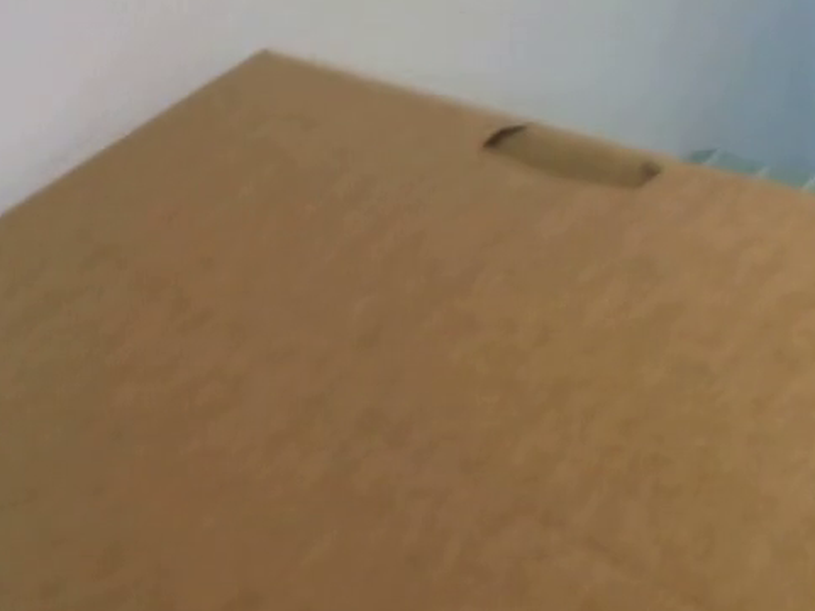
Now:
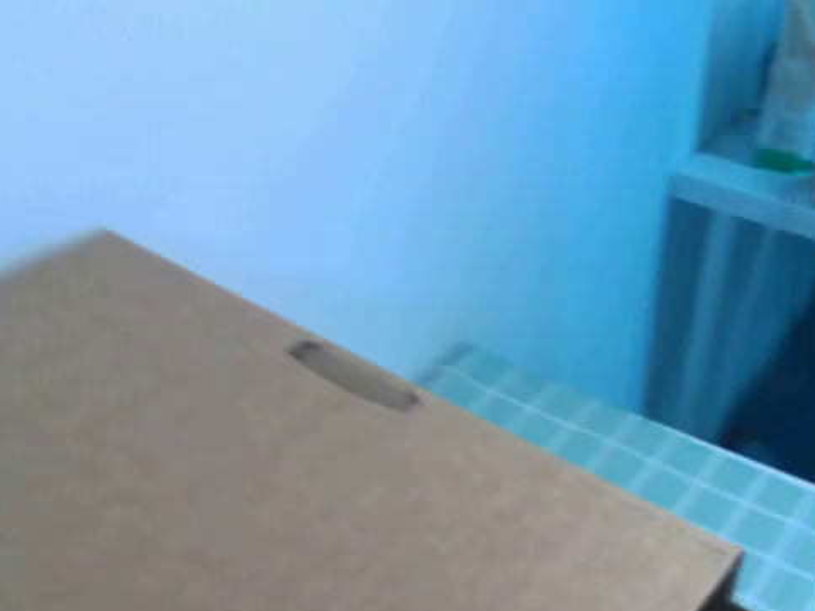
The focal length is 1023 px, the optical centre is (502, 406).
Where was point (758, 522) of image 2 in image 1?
out of view
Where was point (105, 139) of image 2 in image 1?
out of view
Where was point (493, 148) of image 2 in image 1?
out of view
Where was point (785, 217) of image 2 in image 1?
out of view
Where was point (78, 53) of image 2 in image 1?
out of view
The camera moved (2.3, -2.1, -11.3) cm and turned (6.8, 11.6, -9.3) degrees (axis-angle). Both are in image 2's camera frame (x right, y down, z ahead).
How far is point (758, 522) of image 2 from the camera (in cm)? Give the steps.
In image 1: out of view, so can't triangulate
Estimated depth: about 75.7 cm
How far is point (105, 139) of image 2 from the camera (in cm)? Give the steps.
In image 1: out of view, so can't triangulate
Estimated depth: about 52.2 cm
